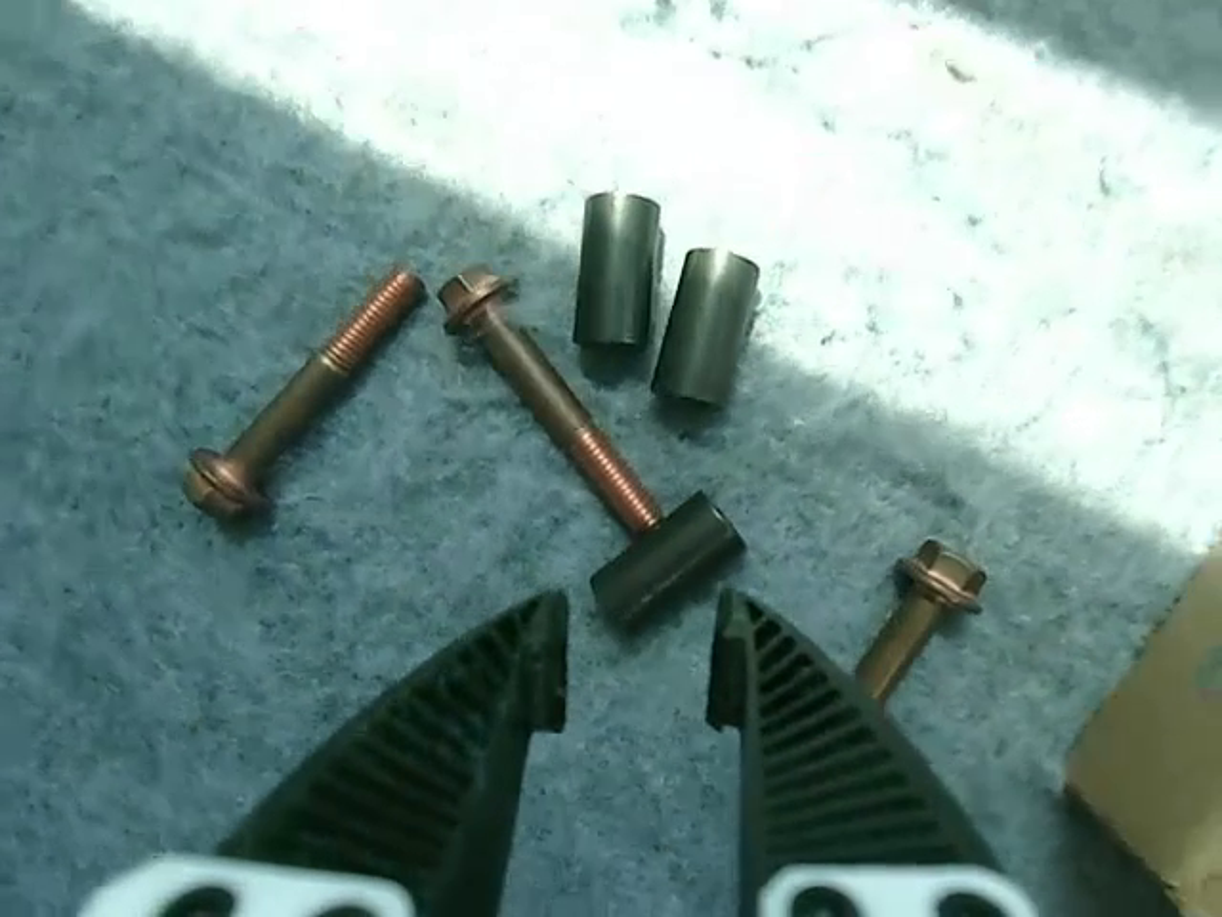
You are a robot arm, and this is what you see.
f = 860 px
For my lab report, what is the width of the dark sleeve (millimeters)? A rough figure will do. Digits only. 18
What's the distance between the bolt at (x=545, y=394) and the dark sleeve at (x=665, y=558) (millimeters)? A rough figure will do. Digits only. 48
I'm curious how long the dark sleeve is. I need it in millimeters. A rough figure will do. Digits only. 36
